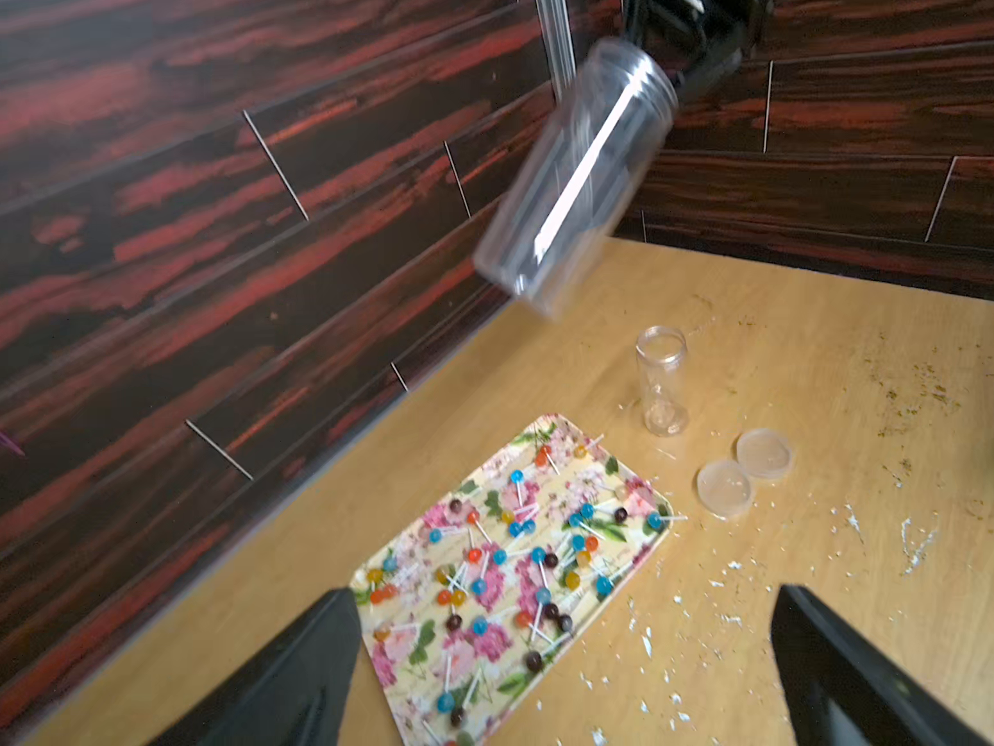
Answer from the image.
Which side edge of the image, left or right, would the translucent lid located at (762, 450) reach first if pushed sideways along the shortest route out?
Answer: right
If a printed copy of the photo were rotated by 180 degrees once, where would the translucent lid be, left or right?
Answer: left
